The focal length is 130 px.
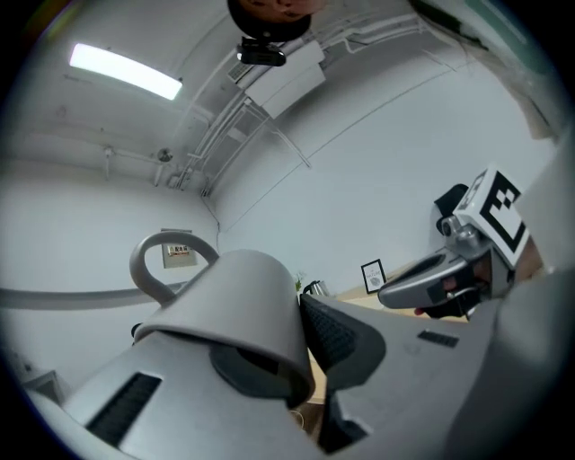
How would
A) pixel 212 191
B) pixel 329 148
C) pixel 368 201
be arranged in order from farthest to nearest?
pixel 212 191 > pixel 329 148 > pixel 368 201

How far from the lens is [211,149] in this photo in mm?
1682

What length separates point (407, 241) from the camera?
35.63 inches

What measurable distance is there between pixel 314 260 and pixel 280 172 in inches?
42.73

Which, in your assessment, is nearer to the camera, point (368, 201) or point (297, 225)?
point (368, 201)

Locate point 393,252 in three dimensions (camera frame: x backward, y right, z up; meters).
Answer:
(-0.959, 0.867, -0.201)

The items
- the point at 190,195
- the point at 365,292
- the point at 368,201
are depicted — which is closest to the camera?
the point at 365,292

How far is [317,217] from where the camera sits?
132.0 centimetres

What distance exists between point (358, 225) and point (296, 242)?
0.64 meters

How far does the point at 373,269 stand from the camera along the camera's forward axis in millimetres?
824

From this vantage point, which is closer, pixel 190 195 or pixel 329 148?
pixel 329 148

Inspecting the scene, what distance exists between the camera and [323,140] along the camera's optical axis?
1294 millimetres

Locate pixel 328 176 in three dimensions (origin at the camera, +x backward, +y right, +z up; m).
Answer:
(-1.271, 0.385, 0.520)

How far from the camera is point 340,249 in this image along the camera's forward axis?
1199mm

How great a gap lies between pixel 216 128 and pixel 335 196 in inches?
71.07

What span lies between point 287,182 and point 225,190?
4.155ft

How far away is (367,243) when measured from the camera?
3.531 feet

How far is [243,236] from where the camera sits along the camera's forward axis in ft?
6.10

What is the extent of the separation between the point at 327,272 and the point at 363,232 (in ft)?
1.66

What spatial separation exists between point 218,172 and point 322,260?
2093 millimetres

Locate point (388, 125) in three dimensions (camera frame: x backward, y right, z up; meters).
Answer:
(-0.948, 0.957, 1.003)

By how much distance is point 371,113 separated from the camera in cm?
102.1
